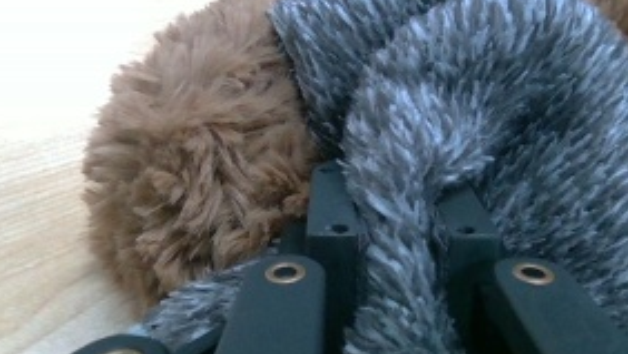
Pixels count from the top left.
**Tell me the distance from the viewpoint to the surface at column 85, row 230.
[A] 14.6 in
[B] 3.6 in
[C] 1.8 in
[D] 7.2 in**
D

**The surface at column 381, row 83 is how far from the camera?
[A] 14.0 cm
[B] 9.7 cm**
B

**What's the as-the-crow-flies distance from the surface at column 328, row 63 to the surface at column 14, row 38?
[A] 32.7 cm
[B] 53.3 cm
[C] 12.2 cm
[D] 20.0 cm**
D

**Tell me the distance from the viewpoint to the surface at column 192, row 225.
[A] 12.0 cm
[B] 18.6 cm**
A

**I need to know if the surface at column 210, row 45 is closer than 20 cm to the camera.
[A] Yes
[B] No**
A

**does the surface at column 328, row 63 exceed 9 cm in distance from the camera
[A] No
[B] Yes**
B

